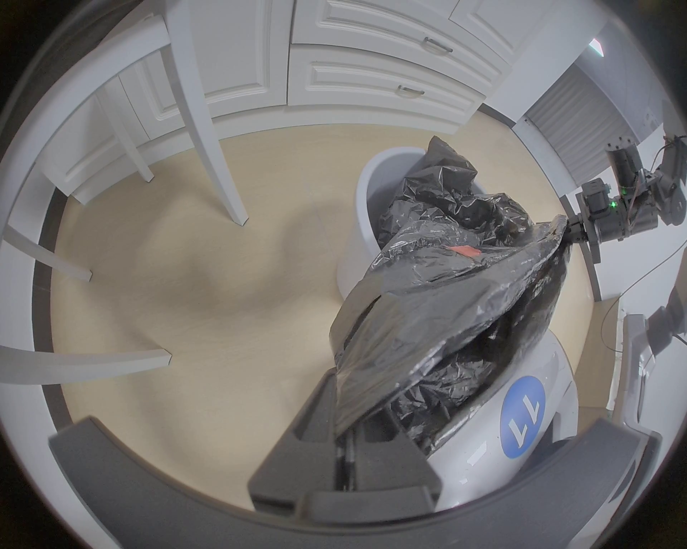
### please estimate depth for the spot at pixel x=362, y=139
About 0.529 m.

### What distance separates the spot at pixel x=327, y=168 from the camera?
Roughly 0.465 m.

### Tell me if the spot at pixel x=470, y=143 is farther away than the spot at pixel x=219, y=217. Write 1 for yes and 0 for no.
1

### Can you tell how far the spot at pixel x=252, y=403 is from the camera?
Roughly 0.277 m from the viewpoint.

### What distance separates the spot at pixel x=329, y=188 from the camera?
Looks like 0.447 m.

### Any idea how far the spot at pixel x=263, y=182 is from the spot at pixel x=219, y=217?
approx 0.139 m

### How far is the spot at pixel x=263, y=182 from where the picture was taken?
Depth: 0.413 m.

### Give an estimate of the distance between the spot at pixel x=252, y=403 and the spot at pixel x=327, y=168.
Estimated: 0.574 m.

